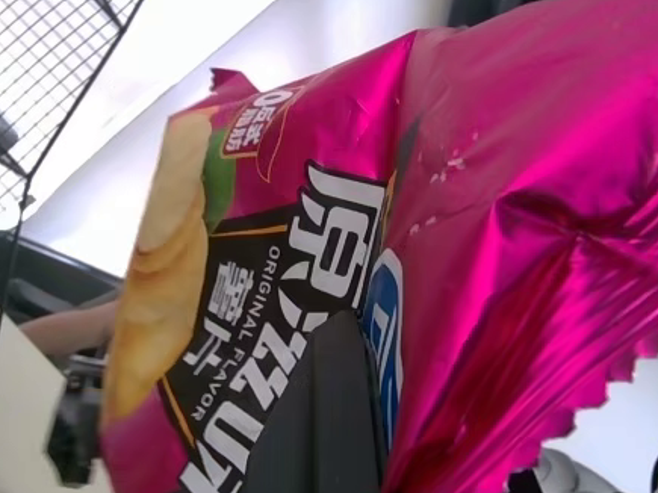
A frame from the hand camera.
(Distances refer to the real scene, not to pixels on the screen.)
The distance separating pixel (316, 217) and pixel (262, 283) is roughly 2 centimetres.
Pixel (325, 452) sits 7 centimetres from the camera.
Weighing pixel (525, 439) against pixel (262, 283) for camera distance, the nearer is pixel (525, 439).
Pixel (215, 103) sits 17 centimetres from the camera.
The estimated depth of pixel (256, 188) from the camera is 13 centimetres.
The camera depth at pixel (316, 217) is 12 centimetres.
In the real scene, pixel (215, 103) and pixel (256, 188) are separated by 5 centimetres, point to point.
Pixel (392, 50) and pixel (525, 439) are 8 centimetres apart.
